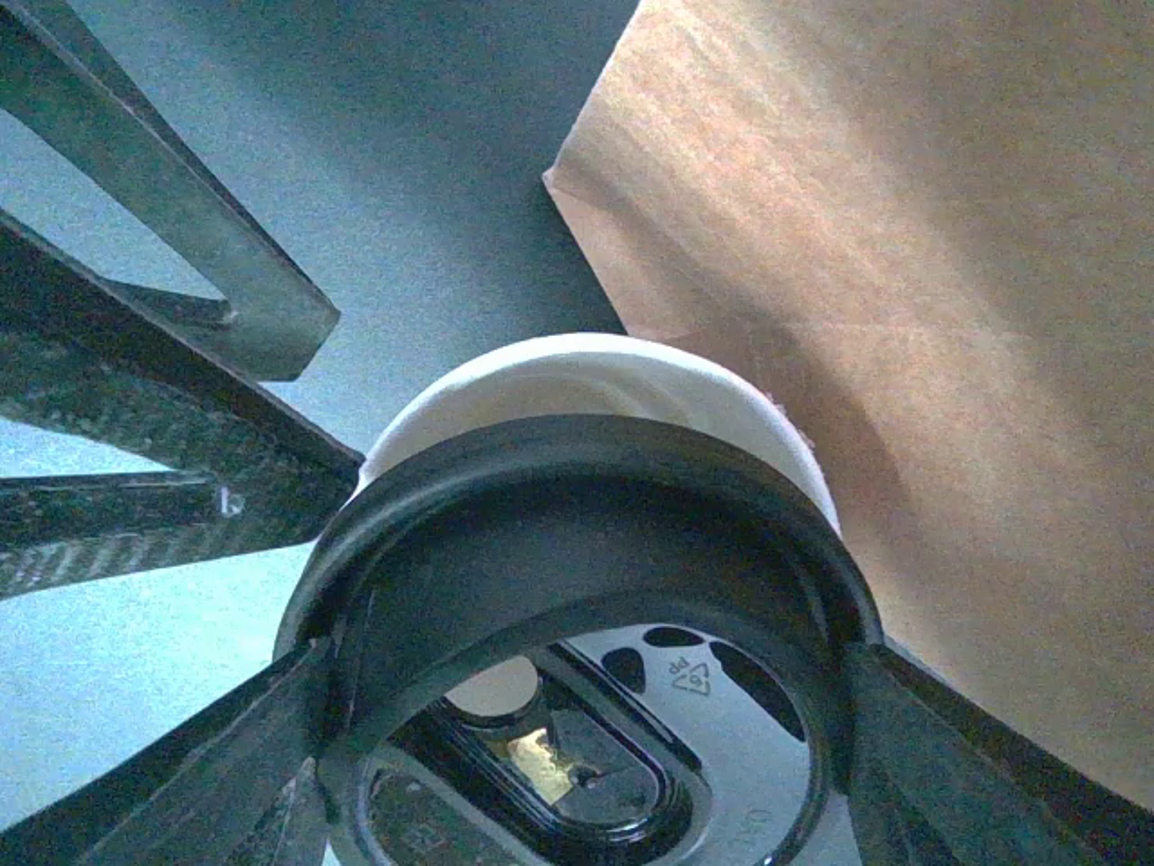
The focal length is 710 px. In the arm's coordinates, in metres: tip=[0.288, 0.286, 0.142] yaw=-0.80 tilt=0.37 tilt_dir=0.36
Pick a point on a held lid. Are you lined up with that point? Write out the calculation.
Held lid: pixel (577, 471)
Spot straight below the gripper: (590, 681)
Offset right in the image ≈ -0.002 m
Offset up in the image ≈ 0.030 m
Image right, in the arm's axes = (cos(yaw), sin(yaw)) = (cos(-0.80), sin(-0.80)) = (0.697, -0.717)
Image up, in the arm's axes = (-sin(yaw), cos(yaw)) = (0.717, 0.697)
Move = offset right × image right + offset up × image up = -0.002 × (0.697, -0.717) + 0.030 × (0.717, 0.697) = (0.020, 0.022) m
Target = tip + move = (0.288, 0.286) + (0.020, 0.022) = (0.308, 0.308) m
Distance to move = √(0.020² + 0.022²) = 0.030 m
Lined up (within 0.02 m)? 0.030 ≥ 0.02, so no
